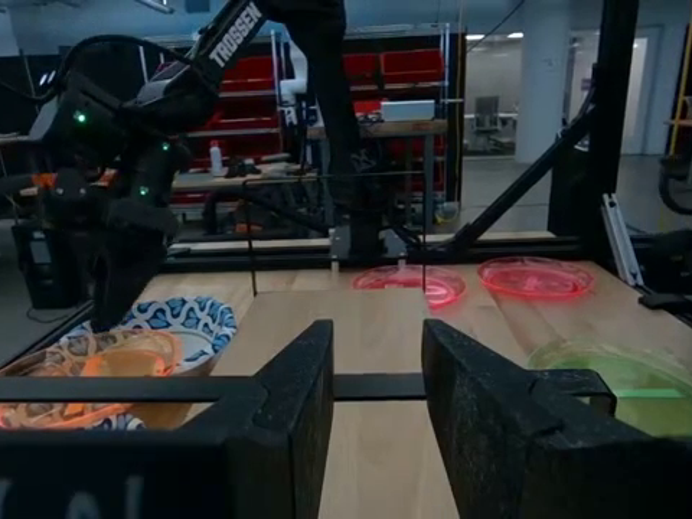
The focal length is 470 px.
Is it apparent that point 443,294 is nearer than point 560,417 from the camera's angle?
No

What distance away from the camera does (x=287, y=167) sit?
337.1 cm

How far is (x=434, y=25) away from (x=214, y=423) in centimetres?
461.9

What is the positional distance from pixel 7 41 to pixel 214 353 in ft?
18.132

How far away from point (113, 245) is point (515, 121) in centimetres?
470.3

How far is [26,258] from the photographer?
3046 millimetres

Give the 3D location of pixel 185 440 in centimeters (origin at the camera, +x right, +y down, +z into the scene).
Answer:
(-1.2, 1.3, 3.4)

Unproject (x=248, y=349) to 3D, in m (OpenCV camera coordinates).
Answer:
(-0.089, 0.082, 0.425)

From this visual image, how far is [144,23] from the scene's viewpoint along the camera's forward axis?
461.3 cm

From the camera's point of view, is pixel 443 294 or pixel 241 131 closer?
pixel 443 294

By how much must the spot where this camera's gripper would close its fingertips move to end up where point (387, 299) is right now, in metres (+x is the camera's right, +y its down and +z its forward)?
(0.036, 0.024, 0.405)

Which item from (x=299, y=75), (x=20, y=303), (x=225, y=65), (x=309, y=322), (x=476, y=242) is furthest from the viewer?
(x=20, y=303)

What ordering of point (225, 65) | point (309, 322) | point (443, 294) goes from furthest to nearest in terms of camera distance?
point (443, 294), point (225, 65), point (309, 322)

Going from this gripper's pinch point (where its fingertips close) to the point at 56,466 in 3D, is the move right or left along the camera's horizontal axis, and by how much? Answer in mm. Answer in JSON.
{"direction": "left", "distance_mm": 31}

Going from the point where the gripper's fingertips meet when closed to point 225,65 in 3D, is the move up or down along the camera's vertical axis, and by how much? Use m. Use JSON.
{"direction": "up", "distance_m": 0.237}

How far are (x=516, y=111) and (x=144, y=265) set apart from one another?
15.397 feet

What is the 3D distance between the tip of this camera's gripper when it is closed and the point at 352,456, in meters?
0.206

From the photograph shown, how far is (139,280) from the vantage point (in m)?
0.419

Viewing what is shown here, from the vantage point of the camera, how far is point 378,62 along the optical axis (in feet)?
12.688

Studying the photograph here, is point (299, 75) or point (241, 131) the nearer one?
point (299, 75)

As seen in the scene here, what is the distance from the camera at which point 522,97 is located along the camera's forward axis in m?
4.467

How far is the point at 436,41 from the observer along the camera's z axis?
4014 mm

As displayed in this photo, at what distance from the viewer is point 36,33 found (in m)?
4.512

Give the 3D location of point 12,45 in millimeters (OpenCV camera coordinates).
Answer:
(-3212, -2060, 4441)

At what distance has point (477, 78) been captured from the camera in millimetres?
4472

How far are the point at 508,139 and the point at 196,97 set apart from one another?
14.869ft

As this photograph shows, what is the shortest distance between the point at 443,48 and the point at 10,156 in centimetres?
359.2
